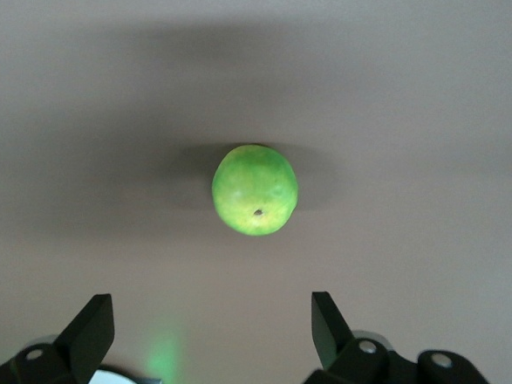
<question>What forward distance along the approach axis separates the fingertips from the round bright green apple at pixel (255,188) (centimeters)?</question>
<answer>Approximately 12.8 centimeters.</answer>
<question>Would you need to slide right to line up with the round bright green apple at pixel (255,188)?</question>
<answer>yes</answer>
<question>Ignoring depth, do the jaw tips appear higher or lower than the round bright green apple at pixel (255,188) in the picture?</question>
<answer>Lower.</answer>
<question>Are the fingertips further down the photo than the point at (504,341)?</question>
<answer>No.</answer>
